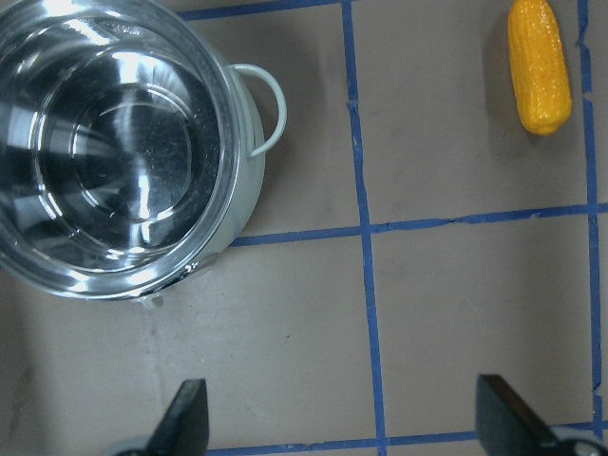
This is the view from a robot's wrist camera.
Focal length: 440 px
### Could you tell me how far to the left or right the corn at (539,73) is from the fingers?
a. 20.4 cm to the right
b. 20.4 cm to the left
a.

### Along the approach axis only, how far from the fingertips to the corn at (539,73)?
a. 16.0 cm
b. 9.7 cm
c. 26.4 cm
c.

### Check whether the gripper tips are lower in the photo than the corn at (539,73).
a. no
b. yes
b.

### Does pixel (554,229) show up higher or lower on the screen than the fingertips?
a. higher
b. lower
a.

